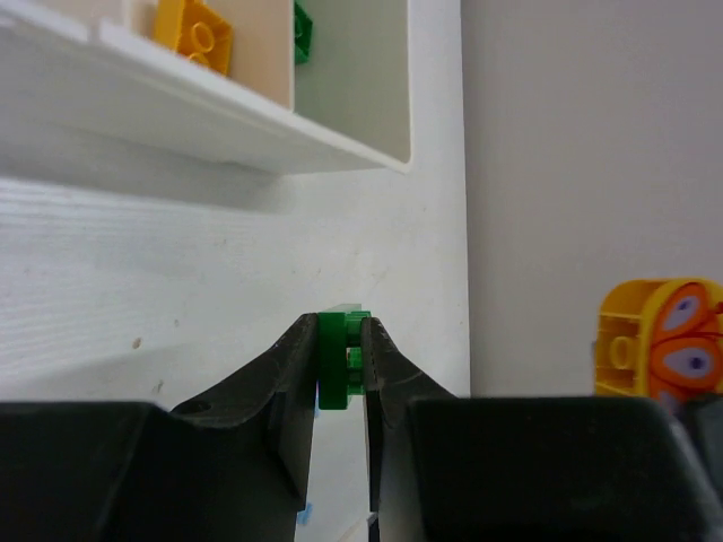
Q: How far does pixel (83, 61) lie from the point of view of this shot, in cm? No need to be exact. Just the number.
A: 12
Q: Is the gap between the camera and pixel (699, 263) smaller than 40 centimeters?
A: No.
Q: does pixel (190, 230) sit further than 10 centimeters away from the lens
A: Yes.
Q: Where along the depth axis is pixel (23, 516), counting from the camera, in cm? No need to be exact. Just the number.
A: 3
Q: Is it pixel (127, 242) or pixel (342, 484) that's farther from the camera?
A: pixel (342, 484)
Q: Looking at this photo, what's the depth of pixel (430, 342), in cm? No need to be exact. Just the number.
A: 55
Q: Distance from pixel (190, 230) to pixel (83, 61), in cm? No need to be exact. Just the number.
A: 13
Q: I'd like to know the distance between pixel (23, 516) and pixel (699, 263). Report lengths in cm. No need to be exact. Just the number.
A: 72
